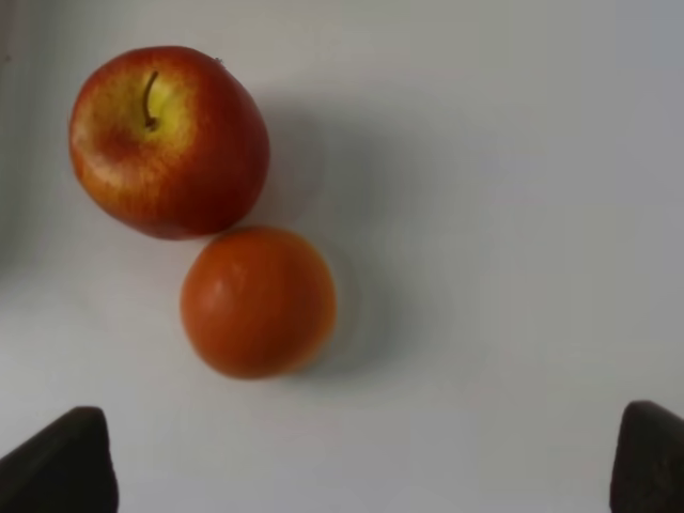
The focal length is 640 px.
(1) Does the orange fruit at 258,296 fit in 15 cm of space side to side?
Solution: Yes
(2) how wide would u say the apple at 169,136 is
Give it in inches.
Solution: 3.1 in
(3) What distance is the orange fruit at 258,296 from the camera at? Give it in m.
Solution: 0.248 m
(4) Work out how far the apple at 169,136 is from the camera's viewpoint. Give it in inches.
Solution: 9.7 in
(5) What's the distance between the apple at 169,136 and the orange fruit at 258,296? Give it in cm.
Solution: 7.0 cm
